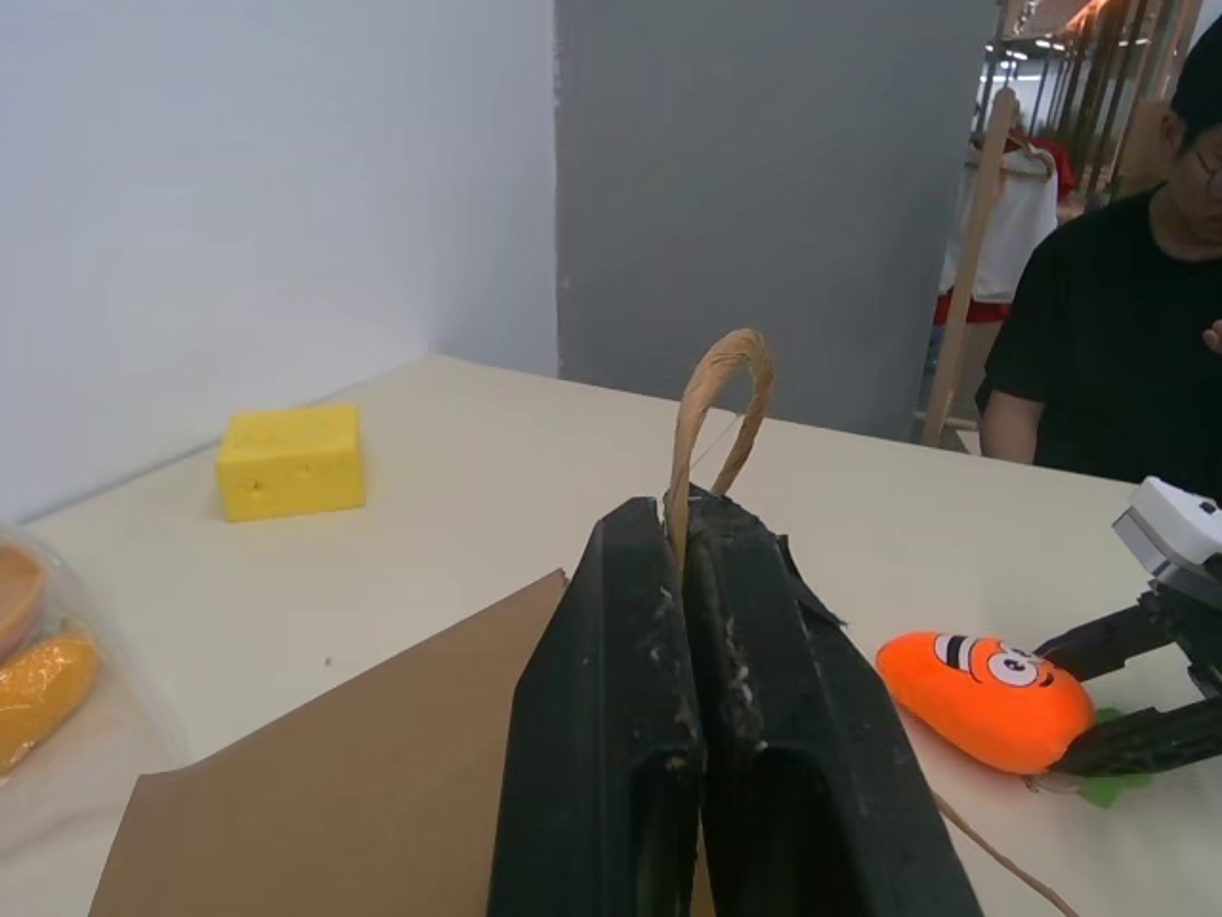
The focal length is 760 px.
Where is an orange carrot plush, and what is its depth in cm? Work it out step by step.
Pixel: (999, 702)
Opposite edges: (957, 744), (1006, 647)
Apparent span = sqrt((1006 - 957)^2 + (744 - 647)^2) = 109 px
Real span ≈ 5.0 cm
Distance from the camera = focal length * real span / apparent span = 760 * 5.0 / 109 = 34.9 cm
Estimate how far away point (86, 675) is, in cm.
37.0
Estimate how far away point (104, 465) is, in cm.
56.7
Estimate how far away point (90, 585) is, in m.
0.463
